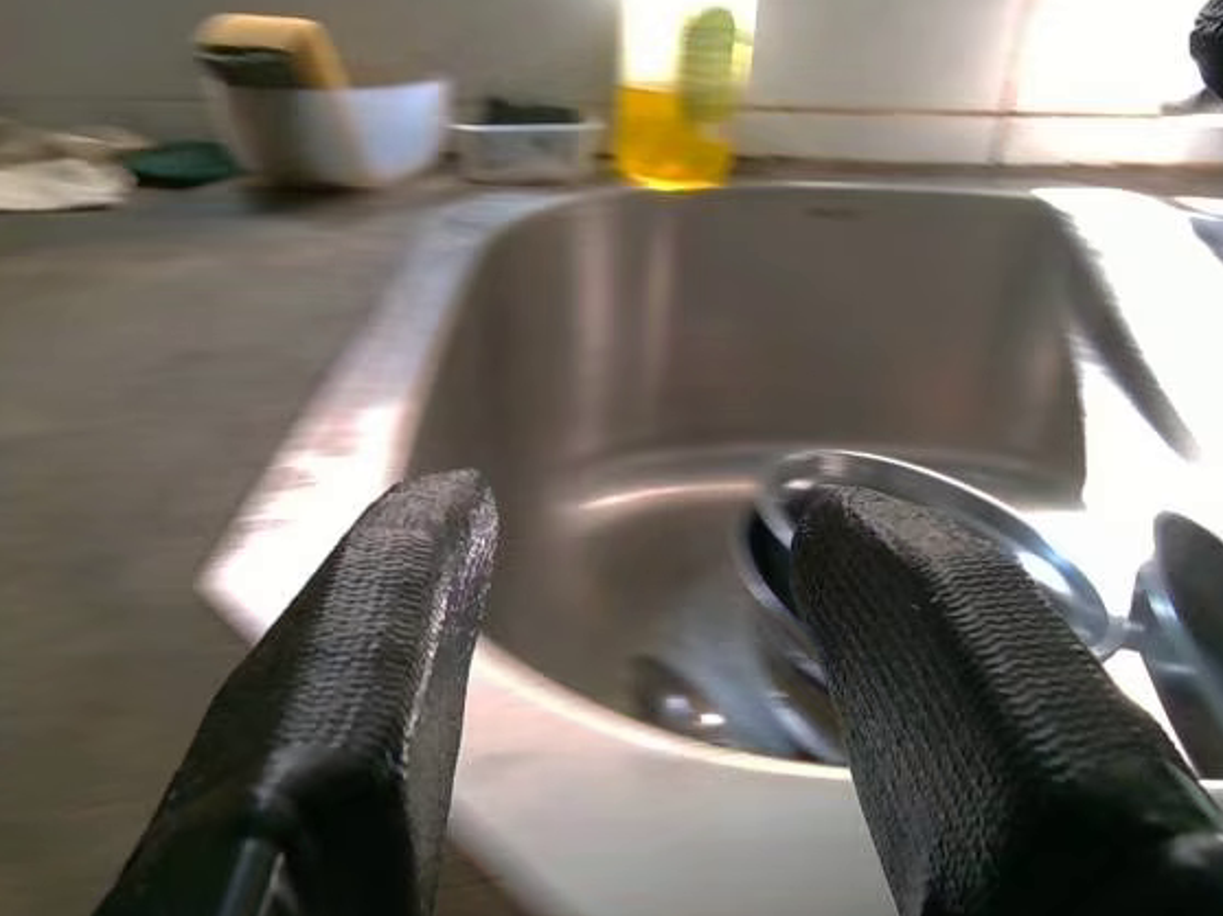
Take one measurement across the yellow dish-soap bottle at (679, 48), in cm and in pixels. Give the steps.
Real span ≈ 7.4 cm
Opposite edges: (621, 48), (750, 48)
Apparent span = 750 − 621 = 129 px
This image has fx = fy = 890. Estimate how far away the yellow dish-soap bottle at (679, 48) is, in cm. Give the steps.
Depth = focal length × real span / apparent span = 890 × 7.4 / 129 = 51.1 cm
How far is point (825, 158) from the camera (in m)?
0.595
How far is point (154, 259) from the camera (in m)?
0.390
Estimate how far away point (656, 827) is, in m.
0.127
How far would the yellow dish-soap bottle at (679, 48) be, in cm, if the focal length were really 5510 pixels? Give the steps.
Depth = focal length × real span / apparent span = 5510 × 7.4 / 129 = 316.1 cm
